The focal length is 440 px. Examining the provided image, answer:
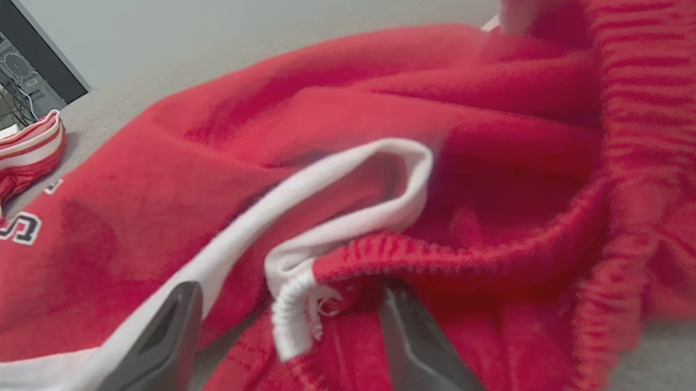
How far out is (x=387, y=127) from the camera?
96 millimetres

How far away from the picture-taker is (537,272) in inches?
3.51

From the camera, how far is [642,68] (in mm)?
83

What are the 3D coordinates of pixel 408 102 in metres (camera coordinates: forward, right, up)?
(0.097, 0.013, 0.020)

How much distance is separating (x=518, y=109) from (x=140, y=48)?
81.5 centimetres

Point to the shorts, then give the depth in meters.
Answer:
(428, 130), 0.095 meters

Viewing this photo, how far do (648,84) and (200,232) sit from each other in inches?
3.69

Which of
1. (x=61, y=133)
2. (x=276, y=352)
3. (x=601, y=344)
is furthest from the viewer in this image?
(x=61, y=133)

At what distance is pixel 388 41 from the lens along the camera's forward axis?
4.54 inches

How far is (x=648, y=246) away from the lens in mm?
78

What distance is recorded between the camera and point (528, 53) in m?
0.10

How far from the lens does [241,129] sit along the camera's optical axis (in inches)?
4.23

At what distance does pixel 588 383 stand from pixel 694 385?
29mm

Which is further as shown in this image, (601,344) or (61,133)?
(61,133)

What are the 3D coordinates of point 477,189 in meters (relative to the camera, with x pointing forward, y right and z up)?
(0.108, 0.030, 0.001)

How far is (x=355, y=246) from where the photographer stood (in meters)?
0.09

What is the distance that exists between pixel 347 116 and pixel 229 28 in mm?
657

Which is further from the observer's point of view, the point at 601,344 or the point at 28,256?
the point at 28,256
